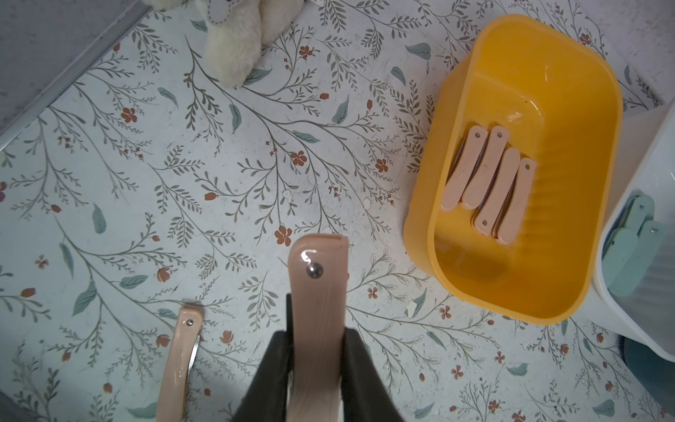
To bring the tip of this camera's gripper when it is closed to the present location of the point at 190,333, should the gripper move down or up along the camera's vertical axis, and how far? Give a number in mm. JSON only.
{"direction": "down", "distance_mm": 58}

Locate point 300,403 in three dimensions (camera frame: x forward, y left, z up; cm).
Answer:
(8.3, 0.7, -6.4)

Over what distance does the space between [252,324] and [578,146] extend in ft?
1.223

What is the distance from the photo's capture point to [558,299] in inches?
8.28

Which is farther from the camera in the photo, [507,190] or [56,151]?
[507,190]

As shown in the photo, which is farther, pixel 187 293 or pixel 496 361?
pixel 496 361

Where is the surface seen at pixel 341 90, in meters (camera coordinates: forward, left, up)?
(0.256, -0.022, 0.121)

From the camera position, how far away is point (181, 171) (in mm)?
231

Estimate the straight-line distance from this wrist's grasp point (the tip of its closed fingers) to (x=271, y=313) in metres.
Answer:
0.156

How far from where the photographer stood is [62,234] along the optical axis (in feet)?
0.711

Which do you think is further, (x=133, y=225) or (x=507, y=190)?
(x=507, y=190)

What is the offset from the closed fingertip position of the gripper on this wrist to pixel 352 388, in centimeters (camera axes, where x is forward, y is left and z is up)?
(-2.6, -0.9, 0.1)

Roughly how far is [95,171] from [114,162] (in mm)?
18

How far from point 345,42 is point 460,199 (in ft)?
0.665

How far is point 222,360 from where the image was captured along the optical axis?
22.8cm

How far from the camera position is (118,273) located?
0.221m

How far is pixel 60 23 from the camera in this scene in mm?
218

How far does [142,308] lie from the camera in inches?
8.74

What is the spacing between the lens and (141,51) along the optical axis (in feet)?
0.757

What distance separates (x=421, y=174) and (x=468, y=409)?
0.799 feet

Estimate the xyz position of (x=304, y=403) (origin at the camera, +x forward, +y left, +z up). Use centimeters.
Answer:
(8.3, 0.6, -6.4)

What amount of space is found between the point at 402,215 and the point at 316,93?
153 millimetres

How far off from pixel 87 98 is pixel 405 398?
42.2cm

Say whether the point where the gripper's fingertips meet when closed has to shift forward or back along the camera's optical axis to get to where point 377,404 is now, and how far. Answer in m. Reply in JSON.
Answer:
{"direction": "back", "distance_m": 0.036}

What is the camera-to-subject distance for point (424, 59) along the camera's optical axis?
0.882 ft
